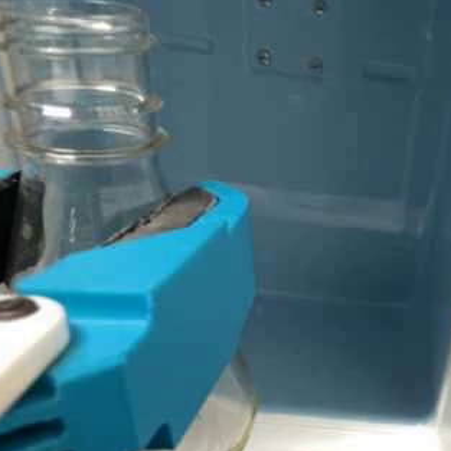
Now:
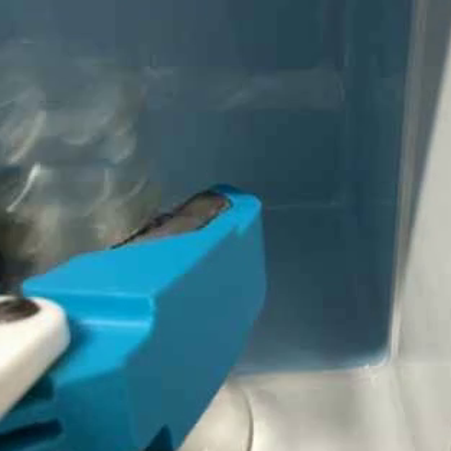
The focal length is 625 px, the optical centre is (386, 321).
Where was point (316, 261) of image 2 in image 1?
[384, 342]
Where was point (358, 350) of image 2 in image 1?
[411, 409]
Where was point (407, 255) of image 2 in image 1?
out of view
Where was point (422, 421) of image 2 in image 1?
out of view
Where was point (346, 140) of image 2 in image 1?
[418, 256]
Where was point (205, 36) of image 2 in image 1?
[331, 176]
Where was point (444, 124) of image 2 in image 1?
out of view
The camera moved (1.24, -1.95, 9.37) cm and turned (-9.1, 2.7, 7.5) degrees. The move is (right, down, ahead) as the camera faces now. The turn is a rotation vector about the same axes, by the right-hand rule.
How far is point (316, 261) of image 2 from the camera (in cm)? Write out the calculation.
Same point in image 1: (384, 342)
Lens distortion: small
Corrected for the turn = (384, 342) rotated by (9.1, -2.7, -7.5) degrees = (351, 245)
Disparity in x = 351 - 316 = 35 px
Pixels from centre = 351 - 386 = -35 px
Depth = (focal length * move right - pixels from centre * move ahead) / disparity = (625 * 1.24 - (-35) * 9.37) / 35 = (775 - (-327.95)) / 35 = 1102.95 / 35 = 31.5 cm
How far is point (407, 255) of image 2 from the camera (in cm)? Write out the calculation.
Same point in image 1: out of view, so can't triangulate
Estimated depth ~ 21.8 cm
